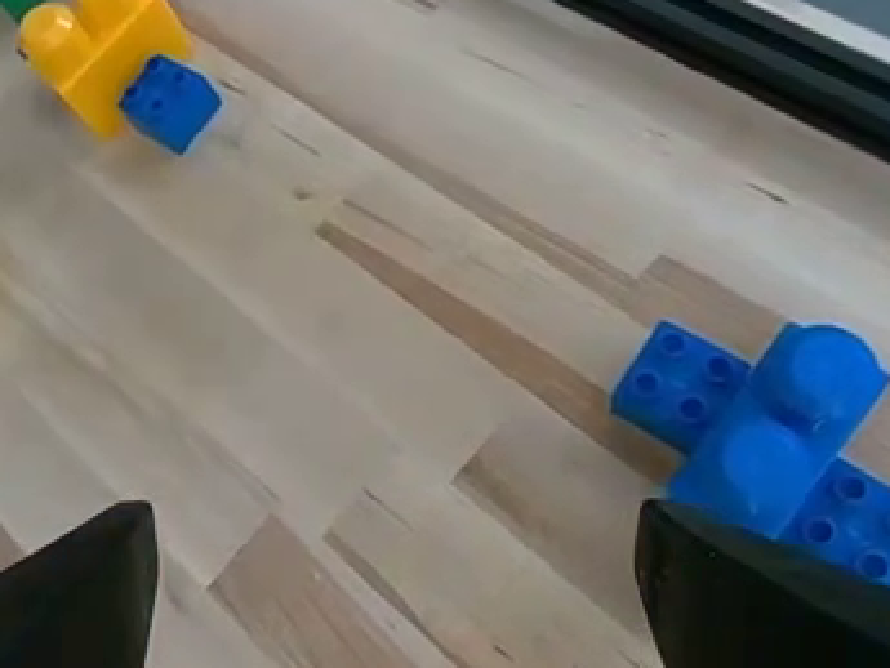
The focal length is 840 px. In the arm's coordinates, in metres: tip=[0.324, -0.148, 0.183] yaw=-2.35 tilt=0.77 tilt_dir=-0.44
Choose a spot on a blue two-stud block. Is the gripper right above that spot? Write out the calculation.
Blue two-stud block: pixel (759, 419)
Spot straight below the gripper: (533, 639)
Gap right in the picture ≈ 0.070 m
Gap up in the picture ≈ 0.053 m
Picture right, in the arm's axes = (cos(yaw), sin(yaw)) = (cos(-2.35), sin(-2.35)) = (-0.703, -0.711)
Picture up, in the arm's axes = (-sin(yaw), cos(yaw)) = (0.711, -0.703)
Move = gap right · picture right + gap up · picture up = 0.070 · (-0.703, -0.711) + 0.053 · (0.711, -0.703) = (-0.012, -0.087) m
Goal = tip + move = (0.324, -0.148) + (-0.012, -0.087) = (0.312, -0.235) m
Distance to move = √((-0.012)² + (-0.087)²) = 0.088 m
Lined up (within 0.02 m)? 0.088 ≥ 0.02, so no
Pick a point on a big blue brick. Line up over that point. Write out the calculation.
Big blue brick: pixel (862, 527)
Spot straight below the gripper: (533, 639)
Gap right in the picture ≈ 0.098 m
Gap up in the picture ≈ 0.027 m
Picture right, in the arm's axes = (cos(yaw), sin(yaw)) = (cos(-2.35), sin(-2.35)) = (-0.703, -0.711)
Picture up, in the arm's axes = (-sin(yaw), cos(yaw)) = (0.711, -0.703)
Move = gap right · picture right + gap up · picture up = 0.098 · (-0.703, -0.711) + 0.027 · (0.711, -0.703) = (-0.050, -0.089) m
Goal = tip + move = (0.324, -0.148) + (-0.050, -0.089) = (0.274, -0.237) m
Distance to move = √((-0.050)² + (-0.089)²) = 0.102 m
Lined up before the move (within 0.02 m)? 0.102 ≥ 0.02, so no
